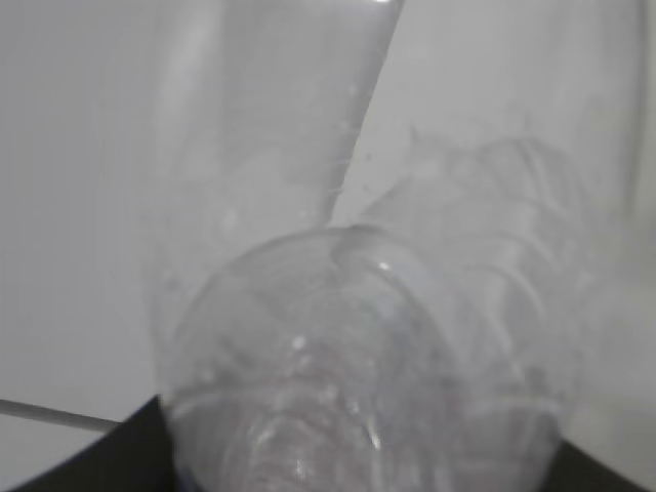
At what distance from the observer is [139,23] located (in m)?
0.344

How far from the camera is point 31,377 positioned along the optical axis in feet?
1.025

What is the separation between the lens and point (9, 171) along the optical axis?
0.307 m

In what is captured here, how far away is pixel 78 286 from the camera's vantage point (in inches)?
12.81

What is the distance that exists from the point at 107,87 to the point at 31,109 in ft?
0.155

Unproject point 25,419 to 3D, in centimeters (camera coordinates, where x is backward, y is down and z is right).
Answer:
(-31.1, 11.7, -18.6)

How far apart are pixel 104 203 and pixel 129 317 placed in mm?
78

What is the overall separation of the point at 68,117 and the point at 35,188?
49mm

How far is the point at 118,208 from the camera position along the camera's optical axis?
13.31 inches

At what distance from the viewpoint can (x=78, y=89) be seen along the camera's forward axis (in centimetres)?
32.6

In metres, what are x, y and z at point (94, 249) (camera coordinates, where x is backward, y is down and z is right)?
(-0.330, 0.013, -0.152)

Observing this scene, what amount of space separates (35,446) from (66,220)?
5.53 inches

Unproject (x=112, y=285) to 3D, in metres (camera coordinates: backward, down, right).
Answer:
(-0.335, 0.037, -0.143)

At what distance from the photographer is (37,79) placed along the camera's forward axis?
1.032ft

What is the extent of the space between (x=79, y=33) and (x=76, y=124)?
0.193 feet

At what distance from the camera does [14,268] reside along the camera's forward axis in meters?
0.308

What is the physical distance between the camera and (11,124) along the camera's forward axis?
1.009 feet

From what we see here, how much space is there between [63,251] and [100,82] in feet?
0.369
